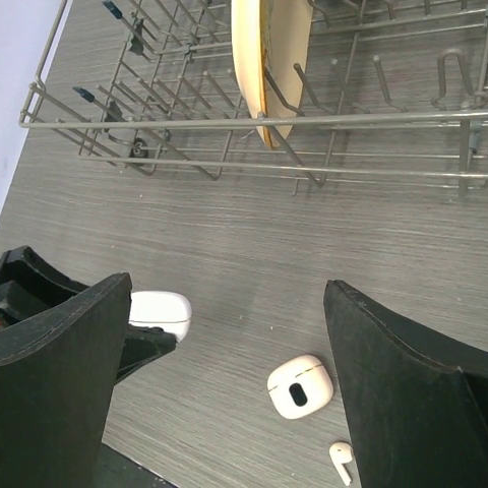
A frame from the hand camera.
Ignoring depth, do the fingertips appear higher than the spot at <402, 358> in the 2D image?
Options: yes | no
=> yes
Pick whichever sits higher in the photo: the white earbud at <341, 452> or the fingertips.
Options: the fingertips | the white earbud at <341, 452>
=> the fingertips
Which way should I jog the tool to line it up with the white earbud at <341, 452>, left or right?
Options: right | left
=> right
